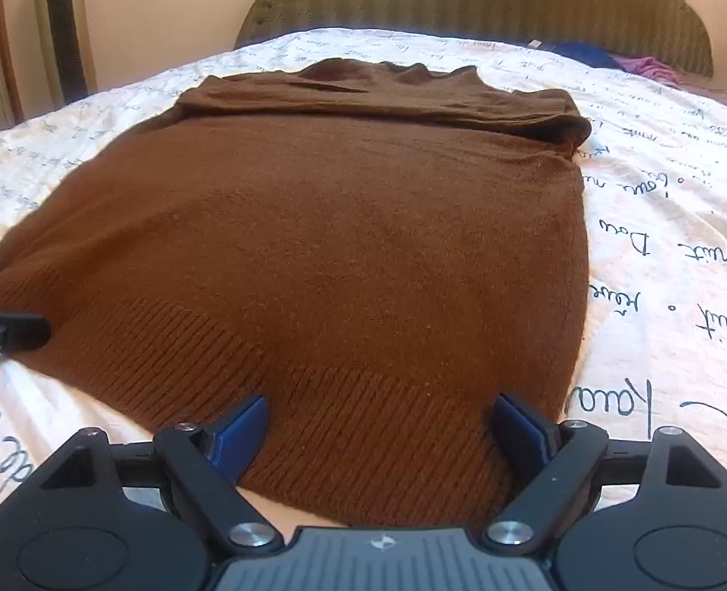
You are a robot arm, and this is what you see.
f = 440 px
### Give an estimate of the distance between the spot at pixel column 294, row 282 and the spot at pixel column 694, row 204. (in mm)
Roughly 298 millimeters.

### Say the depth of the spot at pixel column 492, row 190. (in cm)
Its depth is about 25.6 centimeters.

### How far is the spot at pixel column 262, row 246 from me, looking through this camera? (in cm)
It's about 21.1 centimeters away.

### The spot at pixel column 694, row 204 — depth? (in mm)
The depth is 261 millimeters.

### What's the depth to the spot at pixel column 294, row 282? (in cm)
I'd estimate 18.8 centimeters.

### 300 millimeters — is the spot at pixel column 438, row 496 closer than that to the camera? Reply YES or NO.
YES

